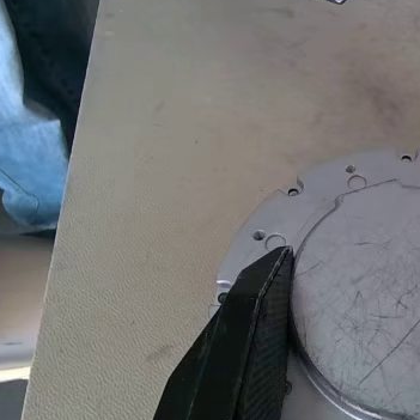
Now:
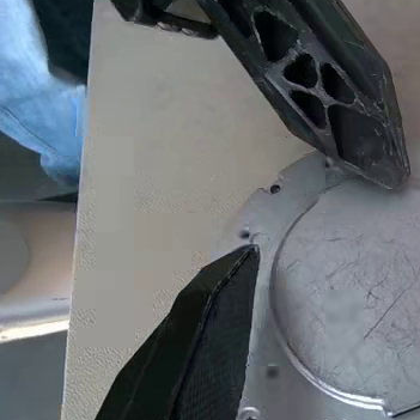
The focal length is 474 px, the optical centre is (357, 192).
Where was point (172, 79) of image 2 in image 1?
[173, 97]
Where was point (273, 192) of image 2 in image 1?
[291, 194]
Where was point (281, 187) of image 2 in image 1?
[300, 190]
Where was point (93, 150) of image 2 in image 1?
[81, 162]
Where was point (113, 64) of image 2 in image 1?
[110, 78]
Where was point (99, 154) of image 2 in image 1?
[87, 167]
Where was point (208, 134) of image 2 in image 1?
[208, 153]
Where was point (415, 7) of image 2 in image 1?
out of view
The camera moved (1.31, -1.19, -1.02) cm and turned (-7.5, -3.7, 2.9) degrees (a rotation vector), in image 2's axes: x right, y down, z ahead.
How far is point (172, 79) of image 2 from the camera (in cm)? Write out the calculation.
In image 1: (173, 97)
Lens distortion: small
Without the rotation = (173, 97) rotated by (7.5, 3.7, -2.9) degrees = (196, 42)
Shift in y = 42 - 79 = -37 px
Pixels from centre = 42 - 192 = -150 px
Depth = (focal length * move down - pixels from centre * move ahead) / shift = (474 * (-1.19) - (-150) * (-1.02)) / (-37) = (-564.06 - 153) / (-37) = -717.06 / (-37) = 19.4 cm
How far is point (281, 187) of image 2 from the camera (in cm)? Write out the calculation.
In image 1: (300, 190)
Lens distortion: small
Without the rotation = (300, 190) rotated by (7.5, 3.7, -2.9) degrees = (329, 130)
Shift in y = 130 - 187 = -57 px
Pixels from centre = 130 - 192 = -62 px
Depth = (focal length * move down - pixels from centre * move ahead) / shift = (474 * (-1.19) - (-62) * (-1.02)) / (-57) = (-564.06 - 63.24) / (-57) = -627.3 / (-57) = 11.0 cm
